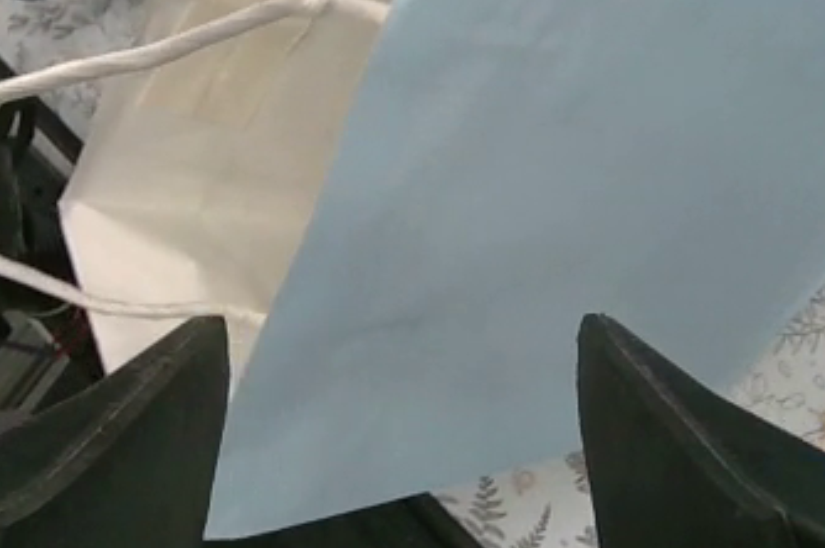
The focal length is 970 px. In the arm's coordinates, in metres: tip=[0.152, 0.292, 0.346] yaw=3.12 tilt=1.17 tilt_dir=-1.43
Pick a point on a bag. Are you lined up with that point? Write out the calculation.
Bag: pixel (680, 45)
Spot straight below the gripper: (674, 434)
Error right in the image ≈ 0.037 m
Error up in the image ≈ 0.082 m
Image right, in the arm's axes = (cos(yaw), sin(yaw)) = (cos(3.12), sin(3.12)) = (-1.000, 0.022)
Image up, in the arm's axes = (-sin(yaw), cos(yaw)) = (-0.022, -1.000)
Move = error right × image right + error up × image up = 0.037 × (-1.000, 0.022) + 0.082 × (-0.022, -1.000) = (-0.039, -0.081) m
Target = tip + move = (0.152, 0.292) + (-0.039, -0.081) = (0.113, 0.211) m
Distance to move = √((-0.039)² + (-0.081)²) = 0.090 m
Lined up (within 0.02 m)? 0.090 ≥ 0.02, so no
